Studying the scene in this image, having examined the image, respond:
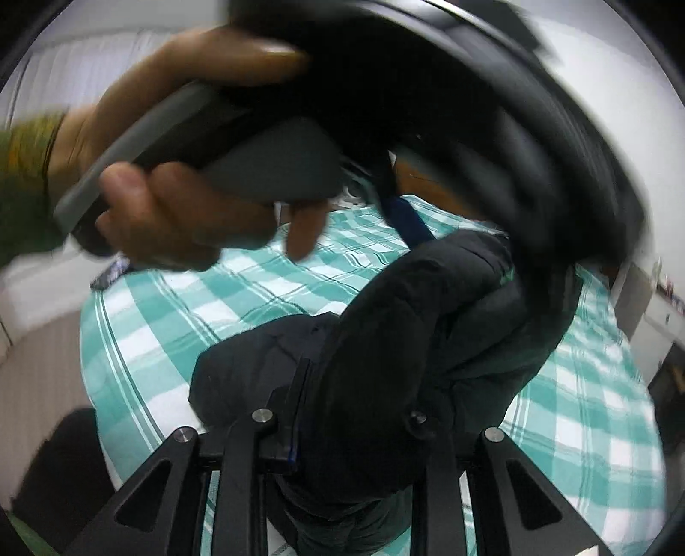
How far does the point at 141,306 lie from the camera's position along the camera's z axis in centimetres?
44.2

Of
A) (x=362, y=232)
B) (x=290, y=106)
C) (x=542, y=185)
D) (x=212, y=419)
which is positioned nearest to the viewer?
(x=542, y=185)

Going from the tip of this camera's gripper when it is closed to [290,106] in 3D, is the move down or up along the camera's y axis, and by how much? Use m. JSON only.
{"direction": "up", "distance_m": 0.094}

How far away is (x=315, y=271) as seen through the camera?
0.705 metres

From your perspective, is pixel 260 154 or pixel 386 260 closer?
pixel 260 154

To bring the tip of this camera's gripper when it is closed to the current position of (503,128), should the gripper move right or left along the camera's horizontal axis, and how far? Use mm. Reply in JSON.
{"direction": "right", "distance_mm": 36}

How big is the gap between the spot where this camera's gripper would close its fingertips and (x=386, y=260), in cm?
77.5

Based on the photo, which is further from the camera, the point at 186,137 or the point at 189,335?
the point at 189,335

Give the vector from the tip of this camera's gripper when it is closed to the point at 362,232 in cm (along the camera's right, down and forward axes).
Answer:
(10.8, -31.1, 100.8)

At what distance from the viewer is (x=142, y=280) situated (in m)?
0.528

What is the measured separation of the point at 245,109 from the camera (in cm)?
6.1

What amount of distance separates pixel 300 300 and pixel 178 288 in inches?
11.45

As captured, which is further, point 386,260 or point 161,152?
point 386,260

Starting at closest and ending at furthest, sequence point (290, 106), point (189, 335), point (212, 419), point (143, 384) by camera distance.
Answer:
point (290, 106), point (212, 419), point (143, 384), point (189, 335)

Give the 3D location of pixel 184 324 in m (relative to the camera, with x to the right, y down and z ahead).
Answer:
(-0.285, 0.056, 0.427)

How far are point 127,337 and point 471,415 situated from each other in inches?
20.15

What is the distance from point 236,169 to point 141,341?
443 millimetres

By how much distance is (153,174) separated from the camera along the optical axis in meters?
0.062

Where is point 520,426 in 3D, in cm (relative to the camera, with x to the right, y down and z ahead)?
(29.7, 21.5, 31.0)

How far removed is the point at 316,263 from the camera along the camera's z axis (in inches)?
29.90

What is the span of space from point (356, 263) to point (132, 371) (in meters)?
0.663

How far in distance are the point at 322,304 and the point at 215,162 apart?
0.499 m

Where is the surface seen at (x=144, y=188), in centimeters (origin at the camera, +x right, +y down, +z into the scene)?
(-6.2, -3.4, 6.2)

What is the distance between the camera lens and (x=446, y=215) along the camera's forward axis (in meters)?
1.441

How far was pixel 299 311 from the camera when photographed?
0.525 m

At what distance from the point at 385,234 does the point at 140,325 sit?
1.040 metres

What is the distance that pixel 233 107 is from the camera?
0.060 meters
